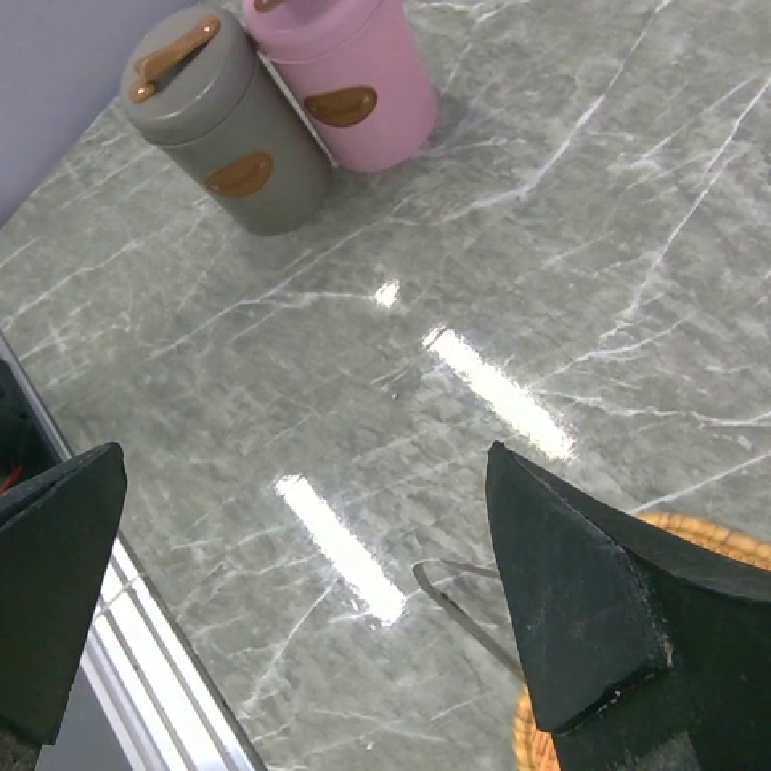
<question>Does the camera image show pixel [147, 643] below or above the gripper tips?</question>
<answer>Below.</answer>
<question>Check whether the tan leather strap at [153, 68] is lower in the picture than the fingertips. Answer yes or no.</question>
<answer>No.</answer>
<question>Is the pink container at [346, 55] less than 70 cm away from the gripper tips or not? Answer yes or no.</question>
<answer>Yes.</answer>
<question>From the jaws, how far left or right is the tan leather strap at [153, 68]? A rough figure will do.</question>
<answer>Left: 12 cm.</answer>
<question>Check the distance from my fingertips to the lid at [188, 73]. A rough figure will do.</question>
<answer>38 cm.</answer>
